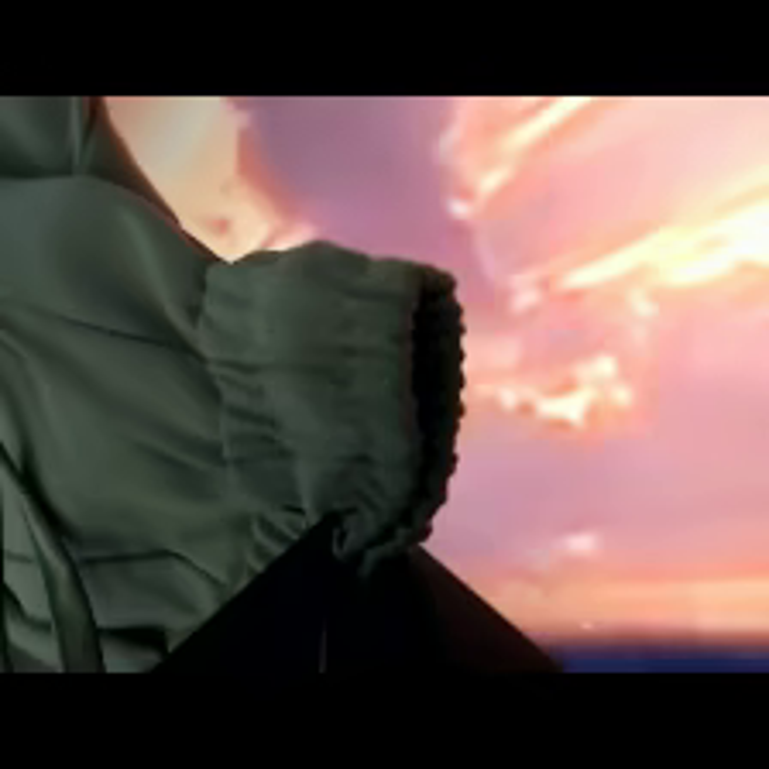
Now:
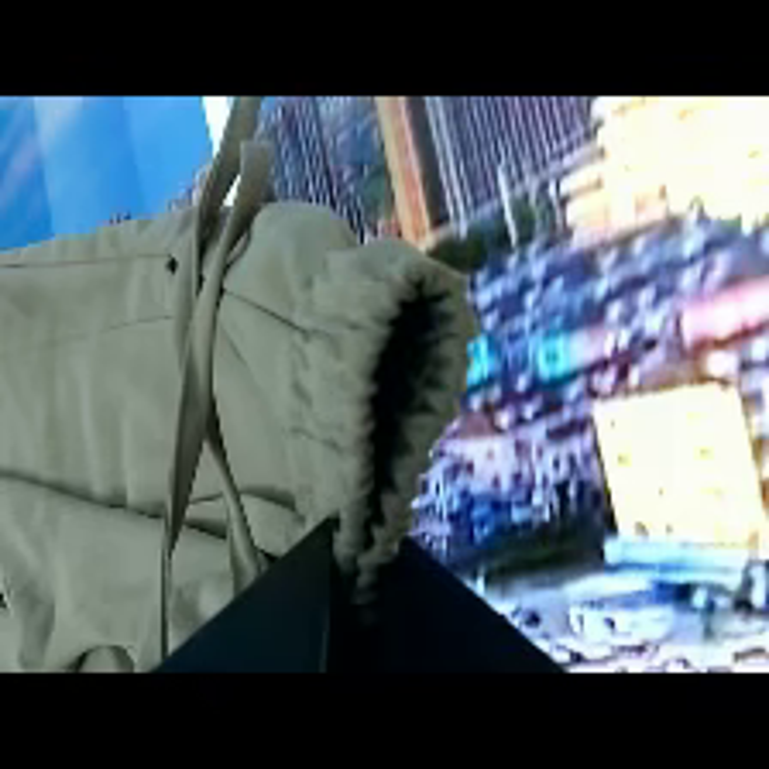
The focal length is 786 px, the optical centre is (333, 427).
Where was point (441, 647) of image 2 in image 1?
on the gripper
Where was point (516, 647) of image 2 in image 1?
on the gripper
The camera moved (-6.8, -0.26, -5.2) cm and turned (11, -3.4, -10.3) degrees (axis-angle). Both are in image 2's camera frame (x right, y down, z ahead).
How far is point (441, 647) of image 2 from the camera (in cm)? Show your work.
In image 1: it moves with the camera, so can't triangulate
Depth by eye ≈ 10.9 cm
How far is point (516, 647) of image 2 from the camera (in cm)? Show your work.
In image 1: it moves with the camera, so can't triangulate
Depth by eye ≈ 10.9 cm
